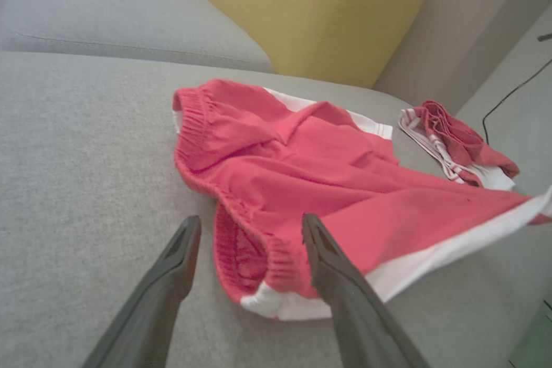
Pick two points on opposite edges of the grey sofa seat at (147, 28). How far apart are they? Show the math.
Real size ≈ 50.5 cm
Endpoints: (2, 16), (249, 37)
Size in pixels = √((249 - 2)² + (37 - 16)²) = 248 px
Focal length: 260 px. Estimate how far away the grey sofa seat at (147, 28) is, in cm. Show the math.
Distance from the camera = focal length × real size / size in pixels = 260 × 50.5 / 248 = 52.9 cm
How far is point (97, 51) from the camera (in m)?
0.427
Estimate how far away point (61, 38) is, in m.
0.399
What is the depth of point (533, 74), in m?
0.679
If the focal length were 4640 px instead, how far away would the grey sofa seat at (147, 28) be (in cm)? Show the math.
Distance from the camera = focal length × real size / size in pixels = 4640 × 50.5 / 248 = 944.8 cm
